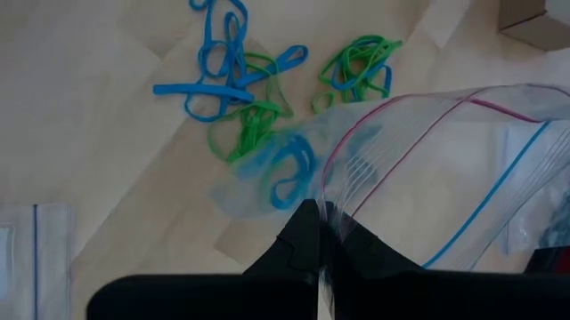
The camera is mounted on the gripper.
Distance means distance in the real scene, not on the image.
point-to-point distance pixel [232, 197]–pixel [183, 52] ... 13.3 centimetres
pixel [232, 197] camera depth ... 26.4 centimetres
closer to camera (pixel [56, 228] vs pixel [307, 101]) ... Pixel [56, 228]
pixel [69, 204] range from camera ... 22.1 centimetres
